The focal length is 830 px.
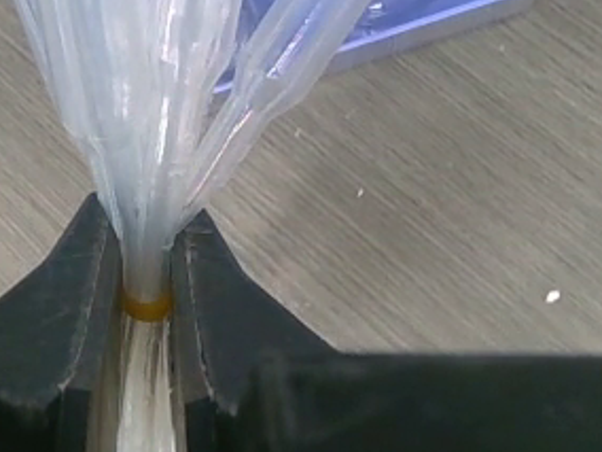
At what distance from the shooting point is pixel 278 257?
1.134 ft

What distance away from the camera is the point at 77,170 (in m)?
0.355

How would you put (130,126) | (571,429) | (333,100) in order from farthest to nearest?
(333,100) > (130,126) > (571,429)

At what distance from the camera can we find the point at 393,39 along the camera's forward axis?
1.033 ft

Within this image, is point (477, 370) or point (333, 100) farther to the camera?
point (333, 100)

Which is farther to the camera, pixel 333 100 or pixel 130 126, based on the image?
pixel 333 100

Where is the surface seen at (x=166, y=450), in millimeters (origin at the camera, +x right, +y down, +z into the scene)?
(-19, 31, 119)

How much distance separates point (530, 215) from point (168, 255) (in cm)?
23.6

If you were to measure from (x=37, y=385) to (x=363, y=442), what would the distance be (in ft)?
0.141

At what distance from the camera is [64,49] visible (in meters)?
0.108

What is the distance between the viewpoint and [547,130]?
0.332m

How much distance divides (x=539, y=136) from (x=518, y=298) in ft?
0.202

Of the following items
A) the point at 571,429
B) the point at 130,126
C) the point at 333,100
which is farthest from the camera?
the point at 333,100

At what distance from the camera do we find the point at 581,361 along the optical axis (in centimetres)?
3.7

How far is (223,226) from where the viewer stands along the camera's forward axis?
348mm

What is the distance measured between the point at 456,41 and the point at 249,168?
9.6cm

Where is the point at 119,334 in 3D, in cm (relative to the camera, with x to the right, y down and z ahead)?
(-2.7, 1.6, 12.3)

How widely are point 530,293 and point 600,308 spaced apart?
0.96 inches

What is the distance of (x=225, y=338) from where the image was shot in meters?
0.086

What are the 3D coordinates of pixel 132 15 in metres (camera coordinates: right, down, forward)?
(-0.022, -0.028, 0.106)

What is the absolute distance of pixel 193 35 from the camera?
0.110 m
